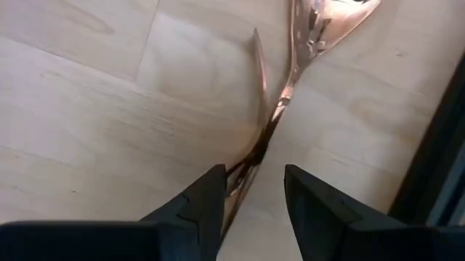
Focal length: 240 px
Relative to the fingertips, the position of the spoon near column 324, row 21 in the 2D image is higher.
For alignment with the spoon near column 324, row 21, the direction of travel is right.
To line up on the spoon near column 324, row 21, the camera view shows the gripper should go up.
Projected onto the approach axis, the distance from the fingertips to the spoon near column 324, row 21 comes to 2.3cm.
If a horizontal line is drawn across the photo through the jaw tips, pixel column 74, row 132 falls above it.
